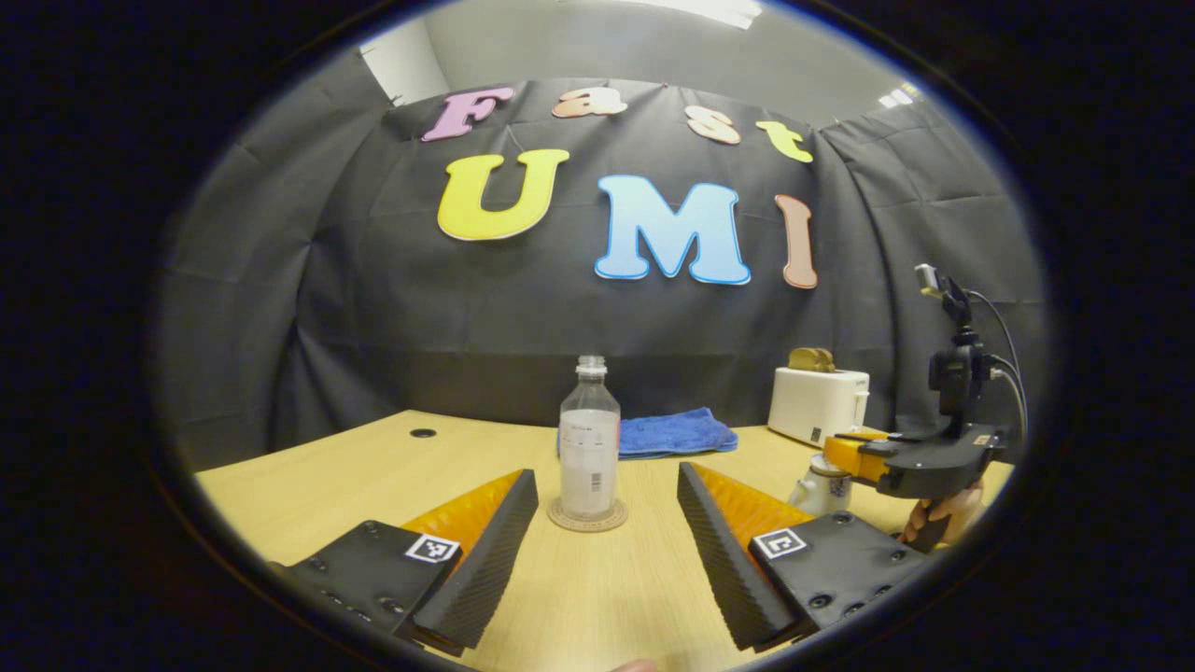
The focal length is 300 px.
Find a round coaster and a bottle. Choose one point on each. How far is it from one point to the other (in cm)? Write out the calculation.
Round coaster: pixel (583, 525), depth ≈ 28.1 cm
Bottle: pixel (591, 416), depth ≈ 28.9 cm
Difference across the image ≈ 15.4 cm
Depth difference = 28.9 - 28.1 = 0.8 cm
Distance = √(difference across the image² + depth difference²) = √(15.4² + 0.8²) = 15.4 cm
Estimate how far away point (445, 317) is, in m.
0.668
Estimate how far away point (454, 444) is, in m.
0.513
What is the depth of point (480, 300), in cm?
66.9
